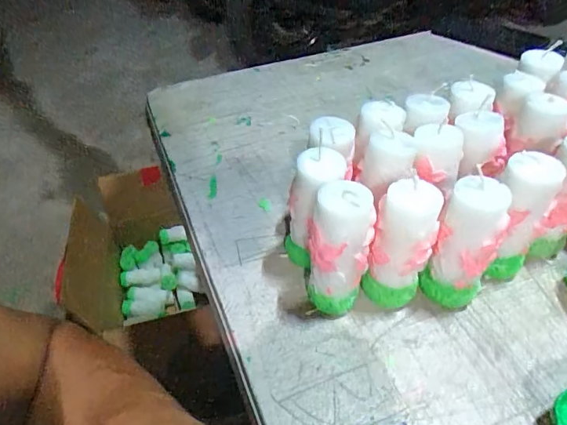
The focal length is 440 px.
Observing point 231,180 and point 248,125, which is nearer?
point 231,180

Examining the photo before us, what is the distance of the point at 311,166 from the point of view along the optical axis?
0.316m

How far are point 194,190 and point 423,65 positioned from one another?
0.410 meters

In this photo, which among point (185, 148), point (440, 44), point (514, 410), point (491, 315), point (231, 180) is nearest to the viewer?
point (514, 410)

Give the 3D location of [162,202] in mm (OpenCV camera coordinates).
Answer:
(-365, -30, 1302)

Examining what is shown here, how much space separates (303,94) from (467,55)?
10.28 inches

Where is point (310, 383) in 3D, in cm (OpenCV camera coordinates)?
(1.9, 12.4, 31.8)

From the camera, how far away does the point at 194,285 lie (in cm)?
126.4

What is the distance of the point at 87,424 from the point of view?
0.926 feet

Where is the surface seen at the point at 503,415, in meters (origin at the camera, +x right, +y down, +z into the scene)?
(0.144, 0.134, 0.297)

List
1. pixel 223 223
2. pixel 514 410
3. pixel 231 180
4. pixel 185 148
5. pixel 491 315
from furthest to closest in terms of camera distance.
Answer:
1. pixel 185 148
2. pixel 231 180
3. pixel 223 223
4. pixel 491 315
5. pixel 514 410

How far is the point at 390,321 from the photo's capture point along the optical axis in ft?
1.136

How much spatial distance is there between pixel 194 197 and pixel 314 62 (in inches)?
13.19

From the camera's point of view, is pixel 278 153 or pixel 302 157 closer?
pixel 302 157

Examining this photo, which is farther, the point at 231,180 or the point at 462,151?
the point at 231,180

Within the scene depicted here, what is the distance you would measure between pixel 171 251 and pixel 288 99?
84.4cm

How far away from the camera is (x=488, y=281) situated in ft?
1.231

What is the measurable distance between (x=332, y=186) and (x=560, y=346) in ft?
0.692

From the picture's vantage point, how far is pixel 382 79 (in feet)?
2.085

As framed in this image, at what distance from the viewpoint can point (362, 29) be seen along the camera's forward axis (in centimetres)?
66.8

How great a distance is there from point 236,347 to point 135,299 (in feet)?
3.253

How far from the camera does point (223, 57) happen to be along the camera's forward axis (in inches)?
23.71

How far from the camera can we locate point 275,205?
446 mm
